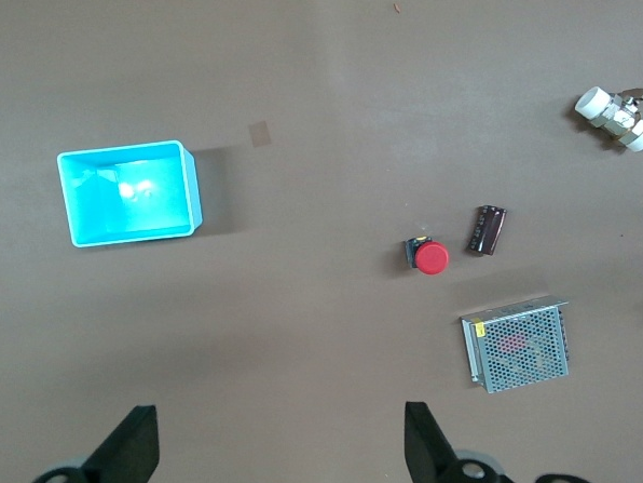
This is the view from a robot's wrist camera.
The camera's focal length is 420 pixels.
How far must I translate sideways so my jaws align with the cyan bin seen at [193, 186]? Left by 132 millimeters
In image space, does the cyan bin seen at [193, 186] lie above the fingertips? Yes
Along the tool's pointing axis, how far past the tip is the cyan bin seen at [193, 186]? ~358 millimeters
